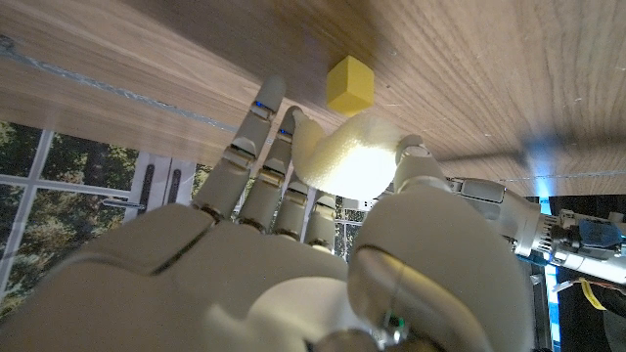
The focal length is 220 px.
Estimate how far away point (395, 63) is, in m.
0.149
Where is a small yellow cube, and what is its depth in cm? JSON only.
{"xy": [351, 82], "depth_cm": 14.2}
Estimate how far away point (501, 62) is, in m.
0.141
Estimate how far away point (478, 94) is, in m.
0.174
